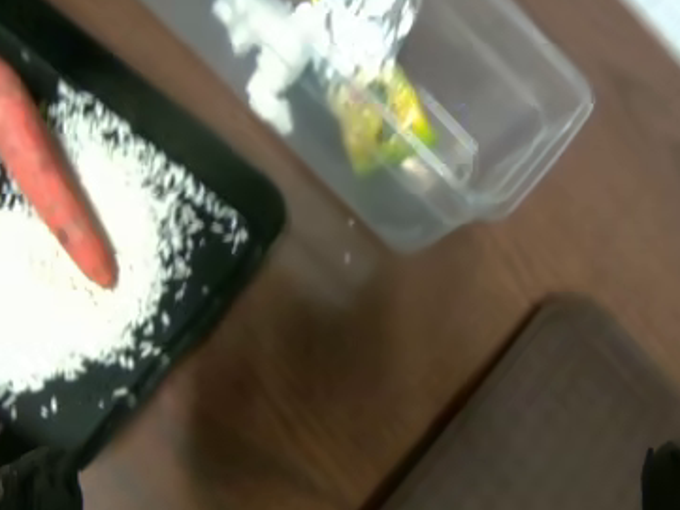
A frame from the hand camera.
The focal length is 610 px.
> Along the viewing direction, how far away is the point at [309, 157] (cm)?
38.2cm.
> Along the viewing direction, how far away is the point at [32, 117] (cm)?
31.2cm.
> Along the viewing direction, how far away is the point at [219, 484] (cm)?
31.1cm.
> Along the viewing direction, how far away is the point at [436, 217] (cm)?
34.3cm.
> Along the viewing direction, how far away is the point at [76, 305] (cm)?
31.2cm.
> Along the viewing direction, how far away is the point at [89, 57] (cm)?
33.9cm.
